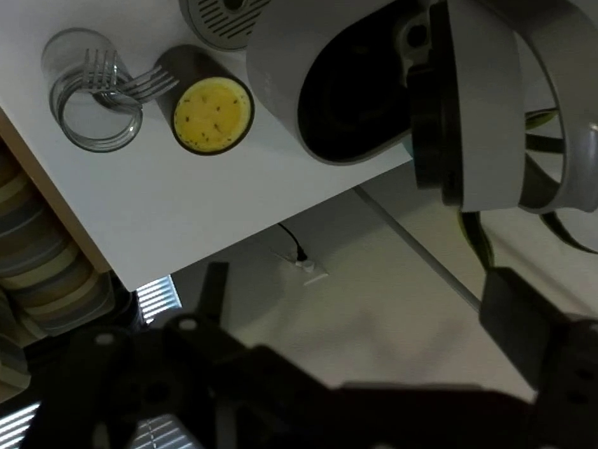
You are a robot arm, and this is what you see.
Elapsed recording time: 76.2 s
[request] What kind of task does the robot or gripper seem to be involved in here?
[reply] handling kitchen tabletop items
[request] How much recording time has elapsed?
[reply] 76.2 seconds
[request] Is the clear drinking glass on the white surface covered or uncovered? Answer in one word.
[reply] uncovered
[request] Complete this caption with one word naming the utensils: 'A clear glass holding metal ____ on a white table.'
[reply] forks
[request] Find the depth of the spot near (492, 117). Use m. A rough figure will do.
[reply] about 0.23 metres
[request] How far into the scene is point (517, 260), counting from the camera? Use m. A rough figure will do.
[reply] about 1.11 metres
